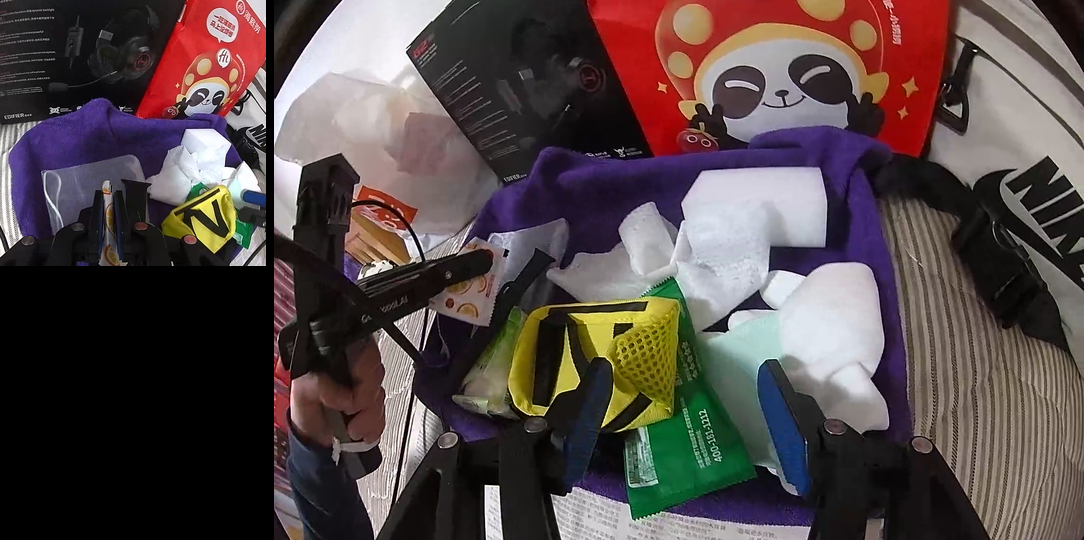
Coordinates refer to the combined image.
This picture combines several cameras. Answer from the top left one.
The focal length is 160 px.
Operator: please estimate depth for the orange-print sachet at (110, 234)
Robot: roughly 8.7 cm
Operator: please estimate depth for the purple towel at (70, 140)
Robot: roughly 15.3 cm
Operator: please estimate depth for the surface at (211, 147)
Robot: roughly 23.3 cm
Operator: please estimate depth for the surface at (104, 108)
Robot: roughly 16.7 cm
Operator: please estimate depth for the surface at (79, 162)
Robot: roughly 15.6 cm
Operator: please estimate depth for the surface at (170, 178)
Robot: roughly 19.2 cm
